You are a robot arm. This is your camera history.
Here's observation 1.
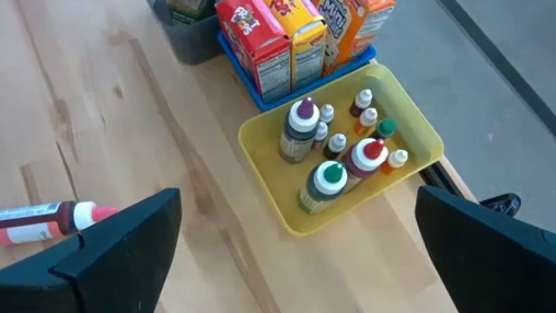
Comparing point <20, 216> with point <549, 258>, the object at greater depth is point <20, 216>.
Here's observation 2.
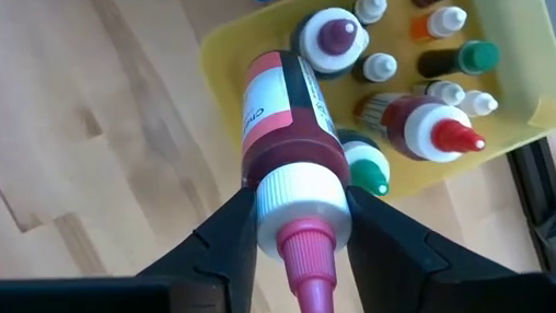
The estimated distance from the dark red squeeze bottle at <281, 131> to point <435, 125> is 9.1 cm.
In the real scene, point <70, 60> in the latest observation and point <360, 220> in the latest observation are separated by 23.9 cm, point to point.
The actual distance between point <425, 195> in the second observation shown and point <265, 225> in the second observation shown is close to 22.0 cm.
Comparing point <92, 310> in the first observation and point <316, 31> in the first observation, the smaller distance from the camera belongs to point <92, 310> in the first observation.
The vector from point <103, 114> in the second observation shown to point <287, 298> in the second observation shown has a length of 19.6 cm.
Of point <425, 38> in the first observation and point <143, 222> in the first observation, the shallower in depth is point <143, 222> in the first observation.
